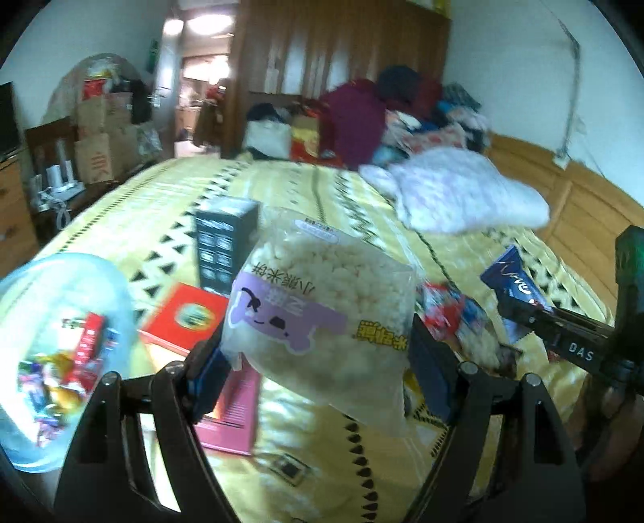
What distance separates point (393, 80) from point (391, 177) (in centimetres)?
107.9

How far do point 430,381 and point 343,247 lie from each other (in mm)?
66

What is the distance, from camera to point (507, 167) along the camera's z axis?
105.4cm

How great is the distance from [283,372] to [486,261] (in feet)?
2.624

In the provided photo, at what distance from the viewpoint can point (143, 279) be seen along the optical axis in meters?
0.400

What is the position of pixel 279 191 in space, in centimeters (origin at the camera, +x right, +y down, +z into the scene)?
(-14.4, -24.0, 88.6)

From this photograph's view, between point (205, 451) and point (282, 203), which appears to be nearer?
point (205, 451)

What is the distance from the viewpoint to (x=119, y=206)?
23.74 inches

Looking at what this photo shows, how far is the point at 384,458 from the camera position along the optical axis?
8.67 inches

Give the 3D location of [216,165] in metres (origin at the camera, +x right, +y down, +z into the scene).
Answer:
(-0.489, -0.435, 1.058)

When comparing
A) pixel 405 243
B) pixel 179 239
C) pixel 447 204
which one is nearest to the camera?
pixel 179 239

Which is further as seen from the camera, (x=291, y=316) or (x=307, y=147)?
(x=307, y=147)

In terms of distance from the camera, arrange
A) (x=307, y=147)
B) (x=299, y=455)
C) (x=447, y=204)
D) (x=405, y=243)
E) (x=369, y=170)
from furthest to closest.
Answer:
1. (x=307, y=147)
2. (x=369, y=170)
3. (x=447, y=204)
4. (x=405, y=243)
5. (x=299, y=455)

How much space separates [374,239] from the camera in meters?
0.710

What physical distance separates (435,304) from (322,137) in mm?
1466

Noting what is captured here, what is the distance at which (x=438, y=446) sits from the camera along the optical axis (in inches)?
8.83

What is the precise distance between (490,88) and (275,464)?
6.931 ft

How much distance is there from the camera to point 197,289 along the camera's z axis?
214 mm

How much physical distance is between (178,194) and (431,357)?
34.57 inches

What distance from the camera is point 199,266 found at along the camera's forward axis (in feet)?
1.094

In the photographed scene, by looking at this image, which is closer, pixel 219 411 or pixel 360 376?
pixel 360 376

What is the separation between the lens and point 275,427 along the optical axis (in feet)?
0.815

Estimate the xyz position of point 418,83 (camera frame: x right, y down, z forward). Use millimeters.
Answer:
(756, -1309, 1416)
